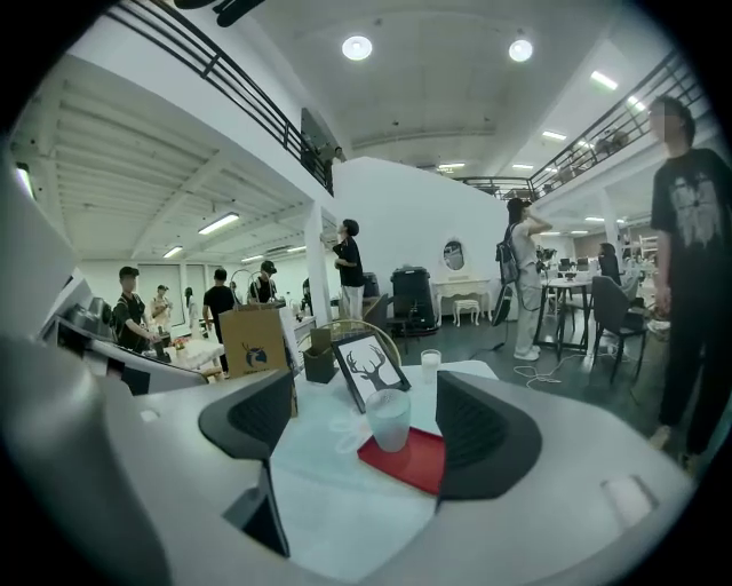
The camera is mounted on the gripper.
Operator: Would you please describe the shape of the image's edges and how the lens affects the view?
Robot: Dark rounded corners with fisheye distortion.
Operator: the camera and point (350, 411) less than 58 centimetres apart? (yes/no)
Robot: Yes
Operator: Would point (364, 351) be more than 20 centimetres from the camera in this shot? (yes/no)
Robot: Yes
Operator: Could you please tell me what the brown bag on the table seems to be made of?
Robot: It seems to be made of paper or thin cardboard.
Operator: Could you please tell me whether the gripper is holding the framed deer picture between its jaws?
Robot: No, the framed deer picture is standing on the table beyond the jaws.
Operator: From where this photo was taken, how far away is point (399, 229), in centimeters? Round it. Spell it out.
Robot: Three hundred two centimetres
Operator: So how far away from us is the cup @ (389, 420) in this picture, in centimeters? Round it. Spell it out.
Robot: Twenty-four centimetres
